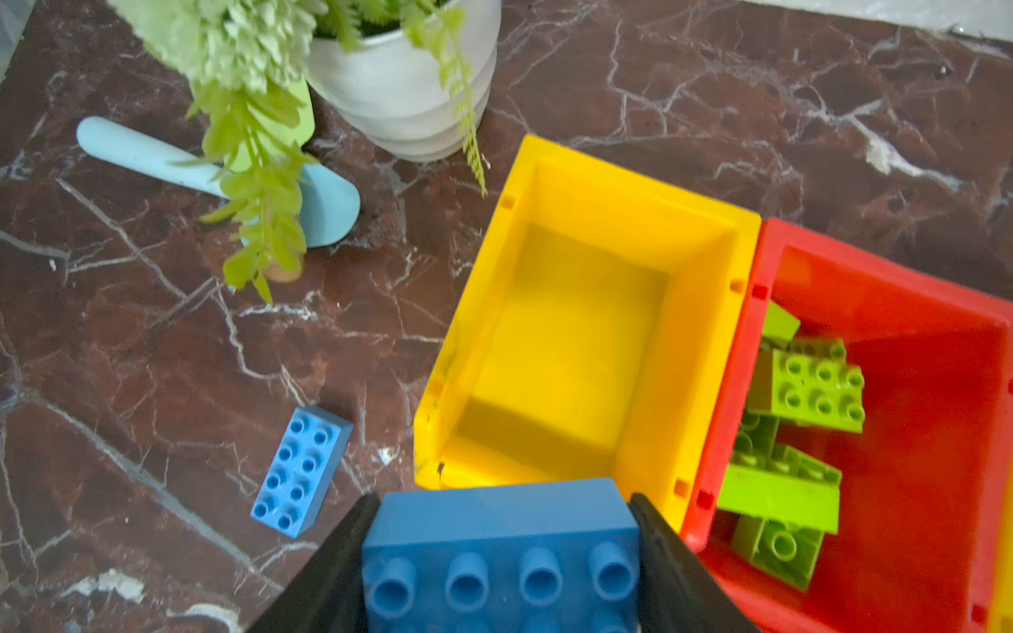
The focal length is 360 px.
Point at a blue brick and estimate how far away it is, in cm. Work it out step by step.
Location: (500, 526)
Endpoints: (362, 555), (639, 555)
Apparent size = 639 - 362 = 277 px
True size ~ 5.6 cm
Depth = focal length * true size / apparent size = 360 * 5.6 / 277 = 7.3 cm
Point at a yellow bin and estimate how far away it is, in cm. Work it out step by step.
Location: (695, 356)
Endpoints: (458, 306), (722, 377)
Apparent size = sqrt((722 - 458)**2 + (377 - 306)**2) = 273 px
True size ~ 12.2 cm
Depth = focal length * true size / apparent size = 360 * 12.2 / 273 = 16.1 cm
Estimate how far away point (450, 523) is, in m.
0.074
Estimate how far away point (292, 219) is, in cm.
15.6
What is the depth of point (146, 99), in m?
0.276
